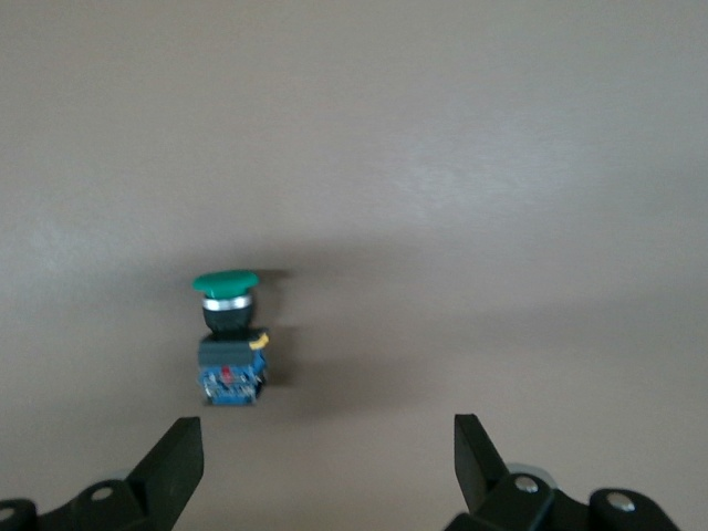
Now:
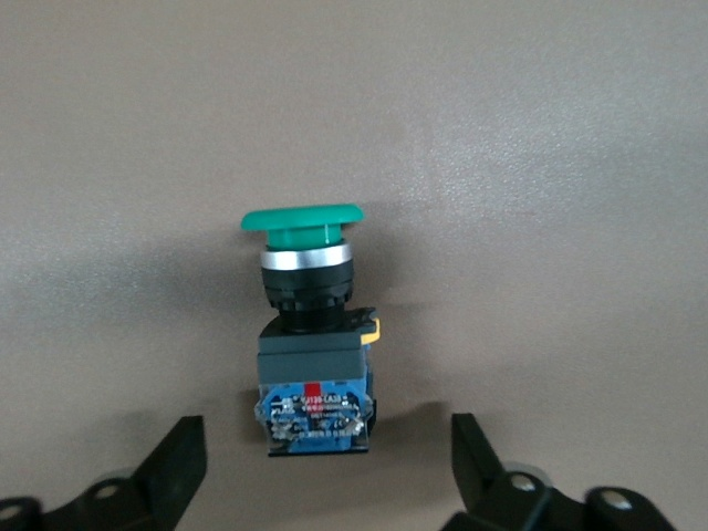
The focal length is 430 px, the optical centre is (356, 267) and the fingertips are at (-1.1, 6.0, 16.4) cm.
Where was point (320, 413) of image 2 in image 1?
[230, 383]
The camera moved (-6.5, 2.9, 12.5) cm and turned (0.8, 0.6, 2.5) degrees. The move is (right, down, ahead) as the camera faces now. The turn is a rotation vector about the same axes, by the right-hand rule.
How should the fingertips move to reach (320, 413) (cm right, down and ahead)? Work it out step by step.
In image 1: (230, 383)
Lens distortion: small
Without the rotation = (230, 383) rotated by (-0.8, -0.6, -2.5) degrees = (230, 395)
Parallax in x = 230 − 320 = -90 px
Pixels from centre = 230 − 356 = -126 px
Depth = (focal length × move right − pixels from centre × move ahead) / parallax = (430 × (-6.5) − (-126) × 12.5) / (-90) = (-2795 − (-1575)) / (-90) = -1220 / (-90) = 13.6 cm
Right of the camera = (x − centre x) × depth / focal length = (320 − 356) × 13.6 / 430 = -1.1 cm
Down from the camera = (y − centre y) × depth / focal length = (413 − 267) × 13.6 / 430 = 4.6 cm
From the fingertips = (right, down, depth) − fingertips = (-1.1, 4.6, 13.6) − (-1.1, 6.0, 16.4) = (0.0, -1.4, -2.8) cm
If I closed now, would that point be between the fingertips? maybe
